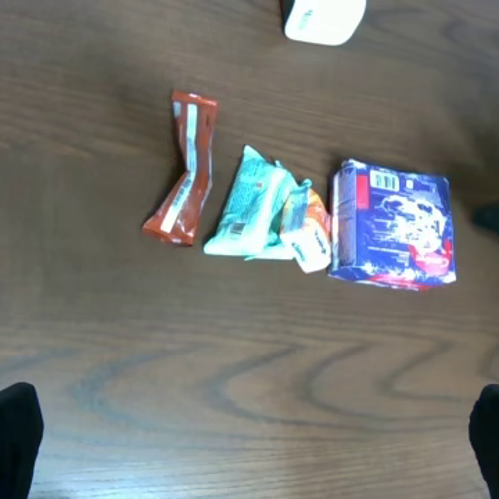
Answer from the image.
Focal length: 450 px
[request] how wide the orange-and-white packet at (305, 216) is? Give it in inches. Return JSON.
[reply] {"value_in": 1.8}
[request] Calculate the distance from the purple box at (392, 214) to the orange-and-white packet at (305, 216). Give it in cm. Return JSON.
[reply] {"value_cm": 9.7}
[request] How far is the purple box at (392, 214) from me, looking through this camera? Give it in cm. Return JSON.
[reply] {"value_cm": 45.9}
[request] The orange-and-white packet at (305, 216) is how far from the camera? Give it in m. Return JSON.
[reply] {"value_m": 0.430}
